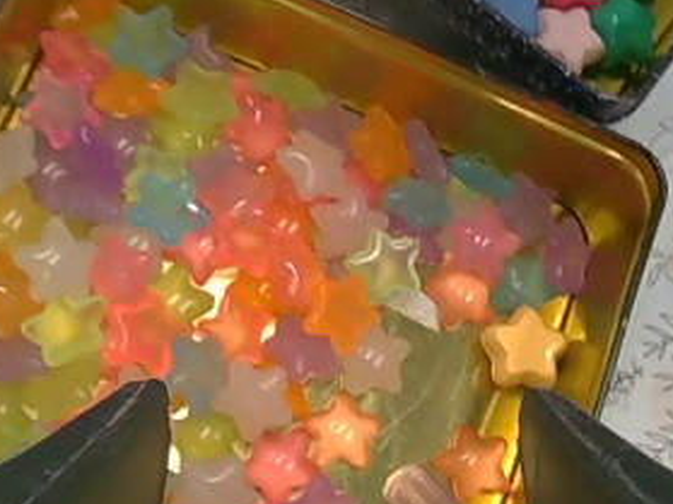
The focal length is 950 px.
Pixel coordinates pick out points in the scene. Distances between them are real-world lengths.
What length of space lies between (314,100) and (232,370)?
0.264ft

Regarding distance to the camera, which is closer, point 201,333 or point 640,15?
point 201,333

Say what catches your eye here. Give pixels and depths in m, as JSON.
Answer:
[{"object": "gummies", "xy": [249, 261], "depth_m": 0.257}]

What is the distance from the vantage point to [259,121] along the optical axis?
267mm

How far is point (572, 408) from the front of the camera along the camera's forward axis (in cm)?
13.0

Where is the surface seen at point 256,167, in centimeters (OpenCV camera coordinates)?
(-2.2, -2.3, 26.4)

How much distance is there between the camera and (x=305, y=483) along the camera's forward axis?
0.245 metres

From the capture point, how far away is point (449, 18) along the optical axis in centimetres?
25.3

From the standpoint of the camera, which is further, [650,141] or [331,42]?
[650,141]

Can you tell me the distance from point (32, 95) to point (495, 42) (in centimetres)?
12.5

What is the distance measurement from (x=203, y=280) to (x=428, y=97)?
0.079 m

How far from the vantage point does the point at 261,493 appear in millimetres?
243

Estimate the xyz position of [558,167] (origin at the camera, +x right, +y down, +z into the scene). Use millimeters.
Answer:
(62, -24, 266)

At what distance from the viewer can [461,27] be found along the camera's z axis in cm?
25.3

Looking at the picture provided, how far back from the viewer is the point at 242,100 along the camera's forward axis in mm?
268

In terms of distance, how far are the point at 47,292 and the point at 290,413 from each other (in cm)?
7.0

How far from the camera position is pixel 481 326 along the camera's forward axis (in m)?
0.265

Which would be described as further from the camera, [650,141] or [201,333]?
[650,141]
